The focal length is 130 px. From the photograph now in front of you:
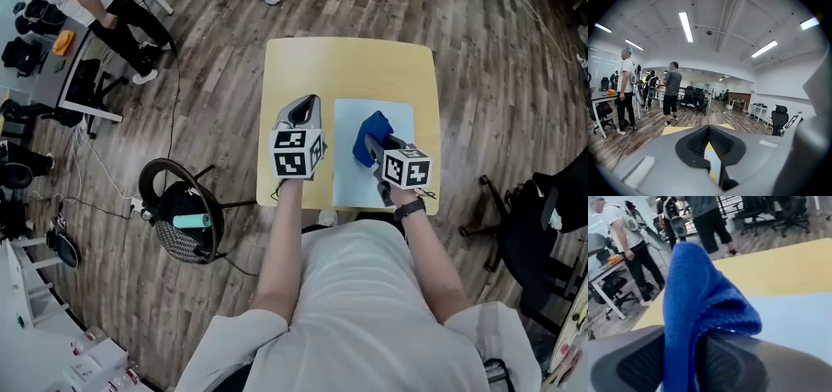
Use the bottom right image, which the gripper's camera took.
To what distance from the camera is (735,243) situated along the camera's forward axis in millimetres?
2375

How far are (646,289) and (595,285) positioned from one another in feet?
2.32

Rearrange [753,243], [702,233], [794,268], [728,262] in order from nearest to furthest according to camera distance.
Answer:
1. [794,268]
2. [728,262]
3. [702,233]
4. [753,243]

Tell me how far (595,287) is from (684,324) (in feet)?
6.38

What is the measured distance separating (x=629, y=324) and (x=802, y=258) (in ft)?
6.47

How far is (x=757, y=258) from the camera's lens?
0.43 meters

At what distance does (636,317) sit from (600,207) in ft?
5.38

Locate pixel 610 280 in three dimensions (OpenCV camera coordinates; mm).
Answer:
(-1467, -128, 1634)

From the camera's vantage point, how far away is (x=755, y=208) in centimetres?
216.7

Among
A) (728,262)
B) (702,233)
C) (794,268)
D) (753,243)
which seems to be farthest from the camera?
(753,243)

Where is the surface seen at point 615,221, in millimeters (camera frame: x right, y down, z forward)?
(-1054, -780, 1088)

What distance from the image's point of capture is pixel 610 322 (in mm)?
1825

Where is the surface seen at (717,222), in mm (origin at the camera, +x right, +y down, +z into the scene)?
(112, -826, 1420)

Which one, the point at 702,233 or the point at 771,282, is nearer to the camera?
the point at 771,282

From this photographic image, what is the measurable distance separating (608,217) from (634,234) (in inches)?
14.83

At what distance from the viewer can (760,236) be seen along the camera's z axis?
2214 millimetres

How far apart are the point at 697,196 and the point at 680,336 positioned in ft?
4.84

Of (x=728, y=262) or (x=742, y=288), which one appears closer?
(x=742, y=288)

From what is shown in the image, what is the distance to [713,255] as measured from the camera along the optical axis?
2.39 metres

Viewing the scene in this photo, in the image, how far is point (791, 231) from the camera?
6.334ft

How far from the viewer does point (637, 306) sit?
77.92 inches

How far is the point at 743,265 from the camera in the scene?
441mm
